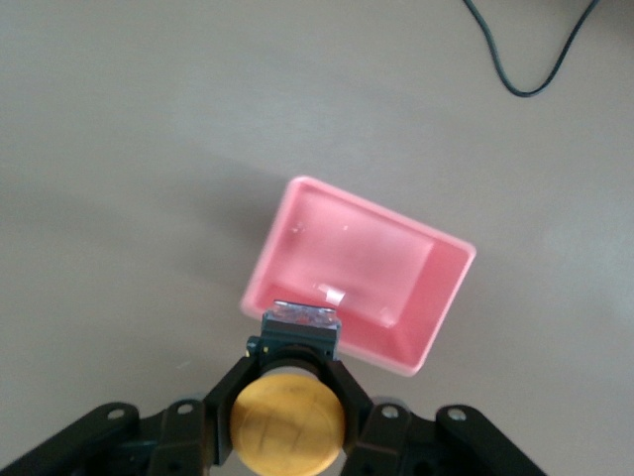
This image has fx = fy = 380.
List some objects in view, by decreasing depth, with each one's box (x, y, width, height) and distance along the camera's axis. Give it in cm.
pink plastic tray: [241, 177, 235, 199]; 35.3 cm
dark green cable: [463, 0, 136, 97]; 31.9 cm

